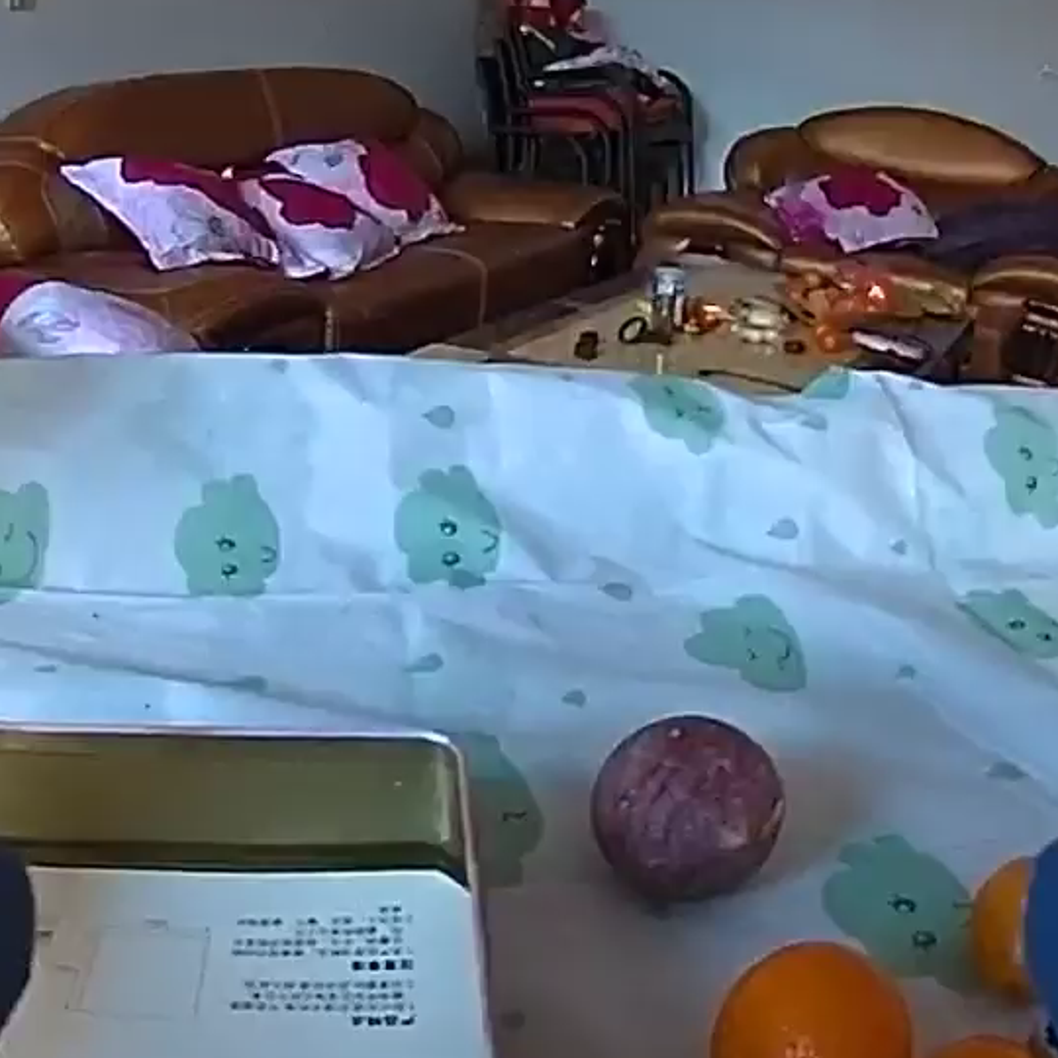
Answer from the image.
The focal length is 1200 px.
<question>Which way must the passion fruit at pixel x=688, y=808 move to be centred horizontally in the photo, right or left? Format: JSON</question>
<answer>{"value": "left"}</answer>
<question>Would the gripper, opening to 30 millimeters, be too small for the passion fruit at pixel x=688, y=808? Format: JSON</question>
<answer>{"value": true}</answer>
